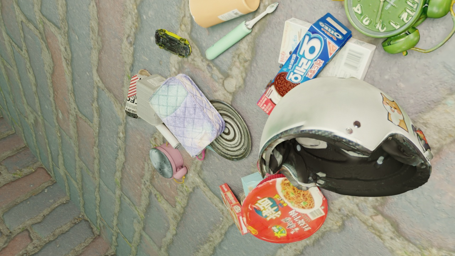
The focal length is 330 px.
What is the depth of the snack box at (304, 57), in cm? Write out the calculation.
Opposite edges: (339, 22), (261, 109)
True size ≈ 20.4 cm
Size in the image = sqrt((339 - 261)^2 + (109 - 22)^2) = 117 px
Depth = focal length * true size / size in the image = 330 * 20.4 / 117 = 57.5 cm
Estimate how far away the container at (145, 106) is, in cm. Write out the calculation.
Opposite edges: (155, 74), (151, 125)
True size ≈ 14.7 cm
Size in the image = sqrt((155 - 151)^2 + (125 - 74)^2) = 51 px
Depth = focal length * true size / size in the image = 330 * 14.7 / 51 = 95.1 cm
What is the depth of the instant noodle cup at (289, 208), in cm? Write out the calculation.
Opposite edges: (241, 208), (327, 208)
True size ≈ 19.8 cm
Size in the image = 327 - 241 = 86 px
Depth = focal length * true size / size in the image = 330 * 19.8 / 86 = 76.0 cm
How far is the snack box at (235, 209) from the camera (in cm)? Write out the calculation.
Opposite edges: (222, 184), (247, 232)
True size ≈ 15.6 cm
Size in the image = sqrt((247 - 222)^2 + (232 - 184)^2) = 54 px
Depth = focal length * true size / size in the image = 330 * 15.6 / 54 = 95.3 cm
